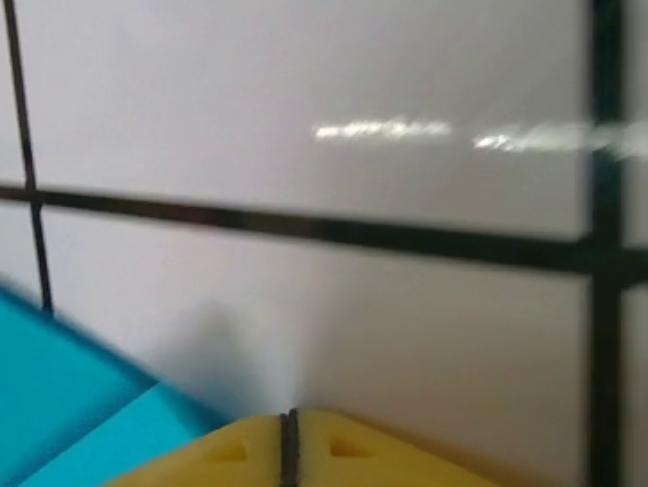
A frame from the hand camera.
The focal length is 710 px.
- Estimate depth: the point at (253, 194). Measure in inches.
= 3.7
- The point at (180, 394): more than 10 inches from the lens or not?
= No.
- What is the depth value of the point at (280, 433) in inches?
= 3.3
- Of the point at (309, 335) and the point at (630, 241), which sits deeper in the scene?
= point at (309, 335)
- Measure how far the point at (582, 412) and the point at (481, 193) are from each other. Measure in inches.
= 0.9
